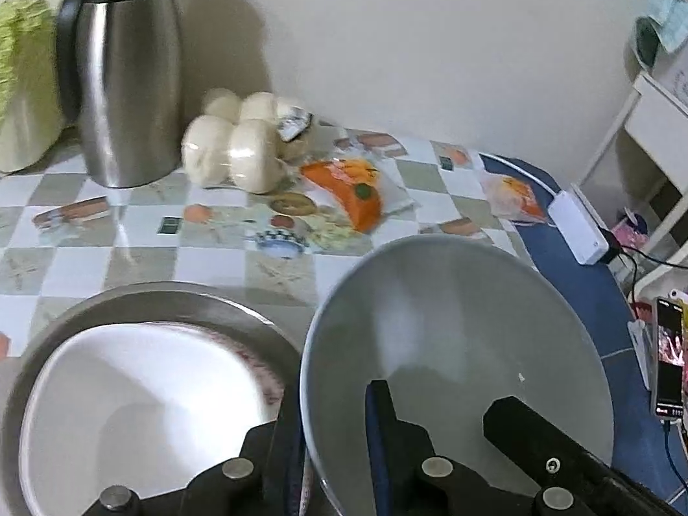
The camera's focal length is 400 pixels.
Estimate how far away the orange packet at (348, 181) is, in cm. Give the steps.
Actual span ~ 8.4 cm
Edges: (328, 161), (381, 215)
Span in pixels = sqrt((381 - 328)**2 + (215 - 161)**2) = 76 px
Depth = focal length * actual span / span in pixels = 400 * 8.4 / 76 = 44.2 cm
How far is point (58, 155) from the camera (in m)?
0.40
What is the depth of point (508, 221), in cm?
51.2
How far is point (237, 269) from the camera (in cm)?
36.1
